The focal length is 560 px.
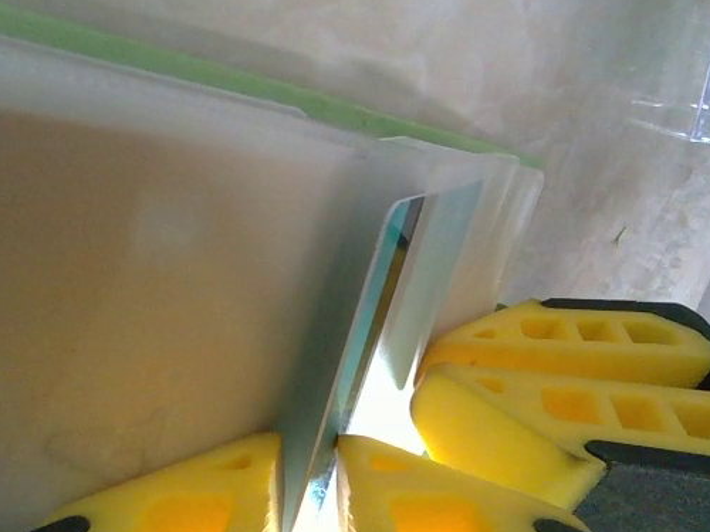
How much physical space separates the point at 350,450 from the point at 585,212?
144mm

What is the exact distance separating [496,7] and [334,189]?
2.08 inches

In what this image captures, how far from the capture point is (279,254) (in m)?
0.082

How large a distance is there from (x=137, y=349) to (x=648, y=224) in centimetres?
26.2

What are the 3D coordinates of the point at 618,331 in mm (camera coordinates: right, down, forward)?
(62, 15, 137)

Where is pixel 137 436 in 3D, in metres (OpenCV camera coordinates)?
(-0.031, 0.024, 0.077)

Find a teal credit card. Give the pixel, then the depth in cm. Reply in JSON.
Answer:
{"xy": [381, 298], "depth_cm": 10.2}

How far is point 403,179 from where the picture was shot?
0.309 feet

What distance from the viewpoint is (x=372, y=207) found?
92mm

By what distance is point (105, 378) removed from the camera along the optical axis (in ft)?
0.228

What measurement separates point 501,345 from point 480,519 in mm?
66

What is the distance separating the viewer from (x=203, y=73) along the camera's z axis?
6.5 centimetres

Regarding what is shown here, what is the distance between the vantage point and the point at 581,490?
0.099 m

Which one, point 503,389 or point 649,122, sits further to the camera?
point 649,122

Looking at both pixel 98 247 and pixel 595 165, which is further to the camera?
pixel 595 165

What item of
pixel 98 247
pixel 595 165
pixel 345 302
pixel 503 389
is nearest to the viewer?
pixel 98 247

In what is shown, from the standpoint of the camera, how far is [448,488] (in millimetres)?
73

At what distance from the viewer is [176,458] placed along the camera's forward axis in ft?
0.278
